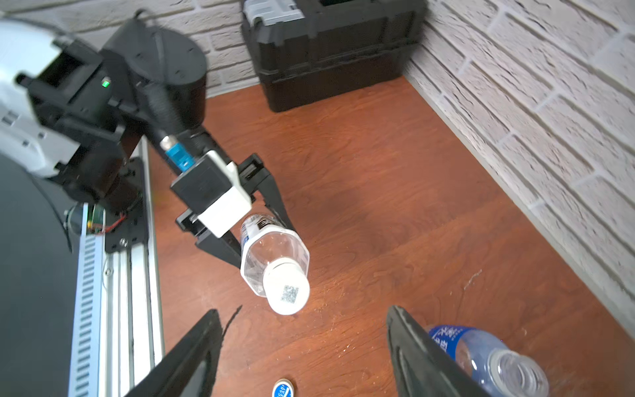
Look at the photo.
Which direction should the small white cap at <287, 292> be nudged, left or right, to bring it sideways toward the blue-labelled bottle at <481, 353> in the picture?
right

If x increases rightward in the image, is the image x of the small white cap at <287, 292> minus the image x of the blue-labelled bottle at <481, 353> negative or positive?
negative

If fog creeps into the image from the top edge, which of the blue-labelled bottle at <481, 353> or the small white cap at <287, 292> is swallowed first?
the small white cap

